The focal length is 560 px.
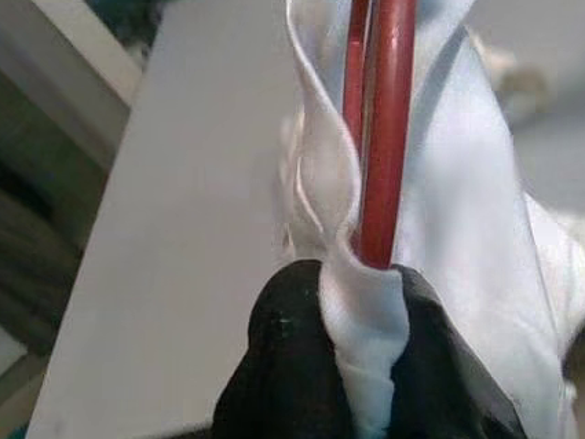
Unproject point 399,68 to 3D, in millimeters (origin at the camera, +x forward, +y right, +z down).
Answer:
(63, 12, -17)

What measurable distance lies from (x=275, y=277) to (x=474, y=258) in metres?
0.055

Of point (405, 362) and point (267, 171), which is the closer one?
point (405, 362)

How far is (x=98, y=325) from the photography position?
1.410 ft

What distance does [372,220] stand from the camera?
0.221 ft

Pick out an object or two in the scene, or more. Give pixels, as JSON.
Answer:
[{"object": "thin red plastic hanger", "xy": [383, 92]}]

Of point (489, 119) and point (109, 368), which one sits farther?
point (109, 368)

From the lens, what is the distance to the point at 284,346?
0.063 m

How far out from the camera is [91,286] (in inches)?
18.51

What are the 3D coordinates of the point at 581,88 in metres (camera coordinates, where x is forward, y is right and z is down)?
(0.335, 0.173, -0.078)

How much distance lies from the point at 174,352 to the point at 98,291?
0.129 meters

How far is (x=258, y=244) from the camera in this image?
39.4 cm

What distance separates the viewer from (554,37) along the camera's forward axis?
14.85 inches

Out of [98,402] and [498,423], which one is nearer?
[498,423]

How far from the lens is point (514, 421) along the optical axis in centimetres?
6.0

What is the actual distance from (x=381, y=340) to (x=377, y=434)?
1.0cm

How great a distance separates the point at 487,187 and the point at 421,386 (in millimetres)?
70

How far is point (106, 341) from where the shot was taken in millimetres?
410
